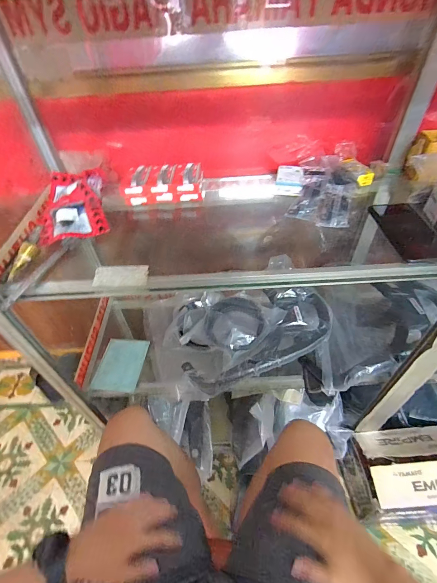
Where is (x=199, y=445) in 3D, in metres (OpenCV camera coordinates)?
(-0.063, 0.513, 0.976)

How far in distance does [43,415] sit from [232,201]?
3.658ft

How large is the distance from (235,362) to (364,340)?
1.114ft

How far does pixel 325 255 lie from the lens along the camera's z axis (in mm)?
904

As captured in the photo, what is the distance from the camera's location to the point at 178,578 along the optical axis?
0.44 m

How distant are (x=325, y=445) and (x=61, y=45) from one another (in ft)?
2.92

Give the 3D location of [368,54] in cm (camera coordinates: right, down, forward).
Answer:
(29.3, -46.2, 57.2)

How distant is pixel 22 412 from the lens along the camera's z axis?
1.17m

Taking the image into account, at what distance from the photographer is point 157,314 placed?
87.8 centimetres

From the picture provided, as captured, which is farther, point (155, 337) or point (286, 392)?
point (286, 392)

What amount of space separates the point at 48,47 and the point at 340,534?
3.113 feet

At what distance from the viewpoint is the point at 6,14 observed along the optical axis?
0.49 meters

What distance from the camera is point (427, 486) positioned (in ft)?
2.51

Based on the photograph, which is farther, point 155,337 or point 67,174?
point 155,337

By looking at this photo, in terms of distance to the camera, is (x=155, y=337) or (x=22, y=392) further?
(x=22, y=392)

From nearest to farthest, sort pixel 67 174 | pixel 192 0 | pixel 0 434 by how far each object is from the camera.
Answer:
pixel 192 0, pixel 67 174, pixel 0 434

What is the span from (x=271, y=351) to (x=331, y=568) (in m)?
0.37

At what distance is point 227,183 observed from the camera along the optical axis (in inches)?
28.84

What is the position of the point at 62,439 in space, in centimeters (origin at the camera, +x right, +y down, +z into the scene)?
(-58.8, 55.6, 110.3)

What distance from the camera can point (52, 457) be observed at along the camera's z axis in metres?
1.05

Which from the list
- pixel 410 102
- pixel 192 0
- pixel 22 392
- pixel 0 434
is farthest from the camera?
pixel 22 392

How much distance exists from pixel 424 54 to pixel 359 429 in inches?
34.69

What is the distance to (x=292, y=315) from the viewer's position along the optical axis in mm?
756
